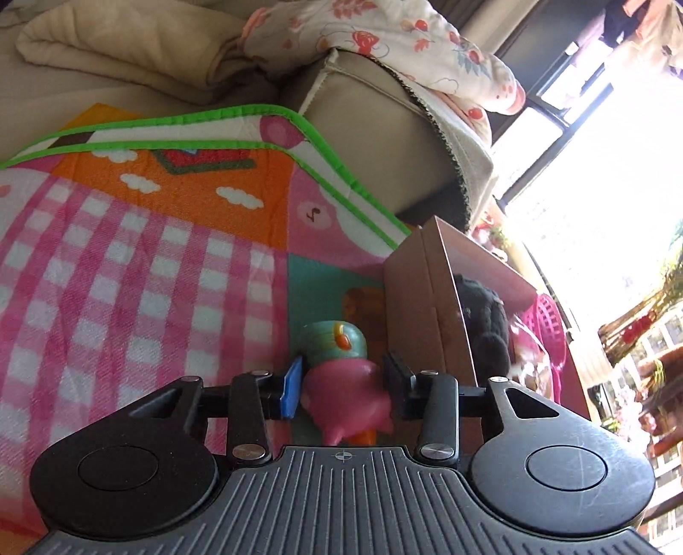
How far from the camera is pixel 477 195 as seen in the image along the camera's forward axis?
0.31m

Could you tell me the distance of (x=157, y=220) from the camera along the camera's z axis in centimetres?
18.2

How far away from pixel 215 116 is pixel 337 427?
0.28 metres

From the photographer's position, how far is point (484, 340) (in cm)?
17.7

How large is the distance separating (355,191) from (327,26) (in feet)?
0.67

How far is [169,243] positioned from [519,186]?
2.82m

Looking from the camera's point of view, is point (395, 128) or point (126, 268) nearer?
point (126, 268)

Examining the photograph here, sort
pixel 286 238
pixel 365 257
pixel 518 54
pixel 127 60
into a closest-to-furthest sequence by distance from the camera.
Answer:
pixel 286 238 → pixel 365 257 → pixel 127 60 → pixel 518 54

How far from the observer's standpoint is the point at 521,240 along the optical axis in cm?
213.5

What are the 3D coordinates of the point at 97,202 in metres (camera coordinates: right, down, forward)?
(-0.159, -0.052, 0.158)

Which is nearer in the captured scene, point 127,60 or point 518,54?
point 127,60

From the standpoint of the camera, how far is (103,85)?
31.5 centimetres

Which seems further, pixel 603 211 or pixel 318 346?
pixel 603 211

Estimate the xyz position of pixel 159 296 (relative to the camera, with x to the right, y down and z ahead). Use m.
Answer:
(-0.101, 0.008, 0.156)

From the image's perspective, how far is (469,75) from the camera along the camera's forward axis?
322mm

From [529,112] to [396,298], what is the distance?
3.17 meters

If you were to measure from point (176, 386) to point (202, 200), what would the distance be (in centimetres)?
17.0

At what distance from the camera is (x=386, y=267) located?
0.28 m

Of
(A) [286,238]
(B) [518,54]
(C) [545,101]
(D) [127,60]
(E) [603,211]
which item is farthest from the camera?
(C) [545,101]

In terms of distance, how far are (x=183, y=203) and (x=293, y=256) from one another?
0.297ft

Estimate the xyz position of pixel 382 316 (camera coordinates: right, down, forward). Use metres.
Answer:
(0.031, 0.026, 0.244)

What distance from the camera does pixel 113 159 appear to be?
0.18 meters

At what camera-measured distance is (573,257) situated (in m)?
1.89
